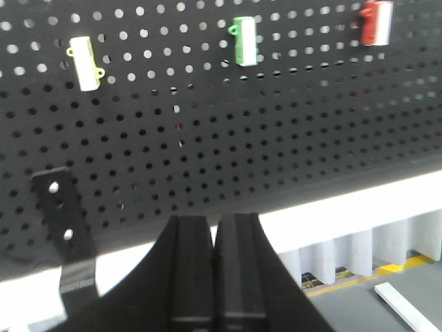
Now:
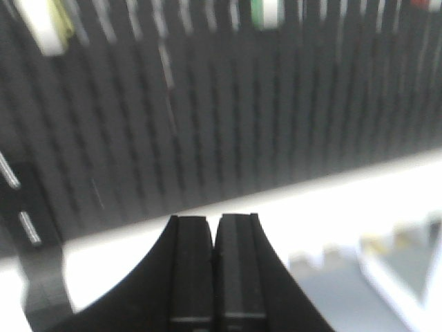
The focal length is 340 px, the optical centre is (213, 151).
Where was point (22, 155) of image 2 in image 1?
[65, 171]
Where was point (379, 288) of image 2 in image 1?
[391, 304]
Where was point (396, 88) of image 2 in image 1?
[363, 109]
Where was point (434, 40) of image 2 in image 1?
[391, 69]
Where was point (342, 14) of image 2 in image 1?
[311, 54]
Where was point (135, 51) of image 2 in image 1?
[150, 90]
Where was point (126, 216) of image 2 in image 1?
[145, 221]
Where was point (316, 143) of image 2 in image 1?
[300, 157]
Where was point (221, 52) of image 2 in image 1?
[216, 87]
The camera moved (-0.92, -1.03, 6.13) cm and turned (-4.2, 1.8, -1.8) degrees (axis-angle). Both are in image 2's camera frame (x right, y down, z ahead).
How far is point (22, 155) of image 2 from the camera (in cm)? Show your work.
In image 1: (65, 171)
Lens distortion: small
Without the rotation = (65, 171) rotated by (4.2, -1.8, 1.8) degrees = (52, 141)
Disparity in x = 52 − 22 = 30 px
Pixels from centre = 52 − 213 = -161 px
Depth = (focal length × move right − pixels from centre × move ahead) / disparity = (340 × (-0.92) − (-161) × 6.13) / 30 = (-312.8 − (-986.93)) / 30 = 674.13 / 30 = 22.5 cm
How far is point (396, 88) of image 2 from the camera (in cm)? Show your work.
In image 1: (363, 109)
Lens distortion: small
Without the rotation = (363, 109) rotated by (4.2, -1.8, 1.8) degrees = (354, 89)
Disparity in x = 354 − 396 = -42 px
Pixels from centre = 354 − 213 = 141 px
Depth = (focal length × move right − pixels from centre × move ahead) / disparity = (340 × (-0.92) − 141 × 6.13) / (-42) = (-312.8 − 864.33) / (-42) = -1177.13 / (-42) = 28.0 cm
